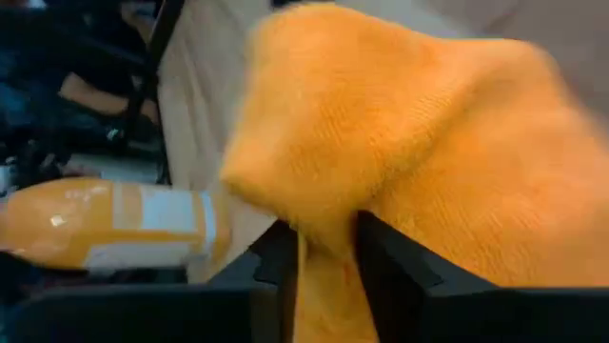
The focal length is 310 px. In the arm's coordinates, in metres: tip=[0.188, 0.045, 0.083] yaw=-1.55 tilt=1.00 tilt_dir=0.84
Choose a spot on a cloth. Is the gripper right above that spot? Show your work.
Cloth: at (327, 237)
Where the gripper would land: (335, 223)
Offset right in the picture ≈ 0.008 m (measured in the arm's xy plane; from this camera angle, the point appears left of the landing spot)
Offset up in the picture ≈ -0.005 m
Picture right, in the arm's axes = (cos(yaw), sin(yaw)) = (cos(-1.55), sin(-1.55)) = (0.021, -1.000)
Picture up, in the arm's axes = (-sin(yaw), cos(yaw)) = (1.000, 0.021)
Move = offset right * picture right + offset up * picture up = 0.008 * (0.021, -1.000) + (-0.005) * (1.000, 0.021) = (-0.005, -0.008) m
Goal = tip + move = (0.188, 0.045) + (-0.005, -0.008) = (0.183, 0.037) m
Distance to move = sqrt((-0.005)^2 + (-0.008)^2) = 0.009 m
Lined up (within 0.02 m)? 0.009 < 0.02, so yes
